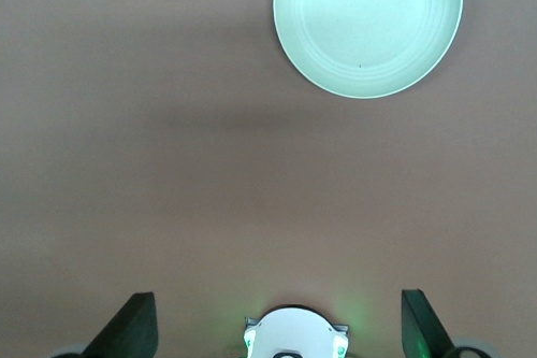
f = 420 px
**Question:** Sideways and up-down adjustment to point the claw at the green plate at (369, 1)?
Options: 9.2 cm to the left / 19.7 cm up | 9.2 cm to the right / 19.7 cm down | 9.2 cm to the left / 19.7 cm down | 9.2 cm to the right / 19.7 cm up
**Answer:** 9.2 cm to the right / 19.7 cm up

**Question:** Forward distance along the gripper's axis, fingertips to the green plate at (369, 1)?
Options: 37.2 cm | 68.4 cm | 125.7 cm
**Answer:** 37.2 cm

